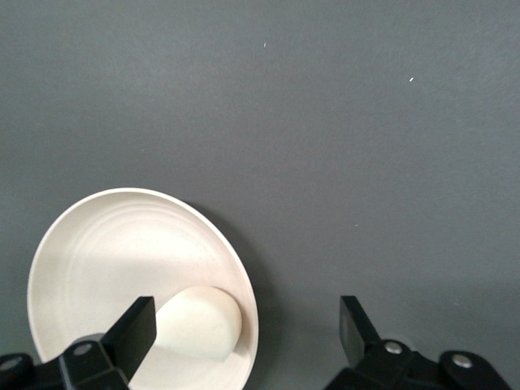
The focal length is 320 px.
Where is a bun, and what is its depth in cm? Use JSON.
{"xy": [200, 322], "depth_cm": 22.7}
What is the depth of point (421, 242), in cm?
22.6
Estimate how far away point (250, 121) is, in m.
0.243
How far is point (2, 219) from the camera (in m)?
0.290
